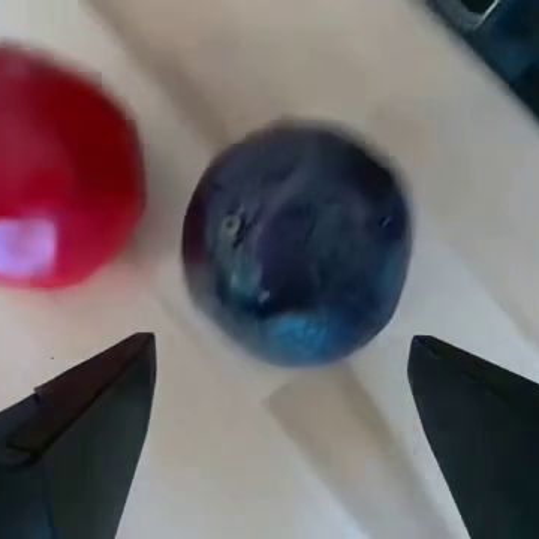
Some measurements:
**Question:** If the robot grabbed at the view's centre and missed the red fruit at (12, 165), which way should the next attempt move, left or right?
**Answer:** Left.

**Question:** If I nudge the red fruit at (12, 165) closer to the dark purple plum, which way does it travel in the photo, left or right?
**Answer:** Right.

